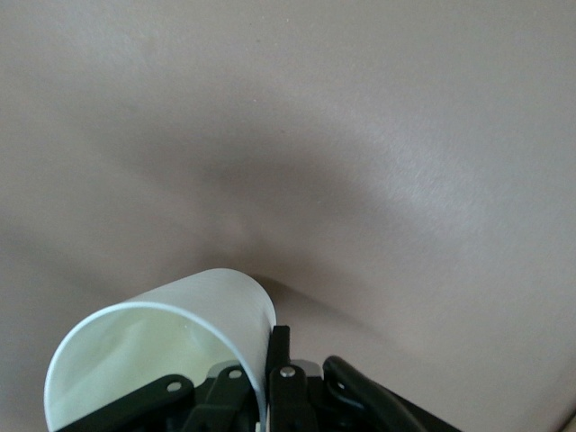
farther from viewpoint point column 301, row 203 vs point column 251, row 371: Point column 301, row 203.
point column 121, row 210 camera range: 0.203 metres.
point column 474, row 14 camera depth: 0.167 metres.
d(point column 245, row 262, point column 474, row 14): 0.172 metres.
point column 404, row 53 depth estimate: 0.173 metres.
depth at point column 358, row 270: 0.191 metres.
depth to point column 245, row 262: 0.198 metres.
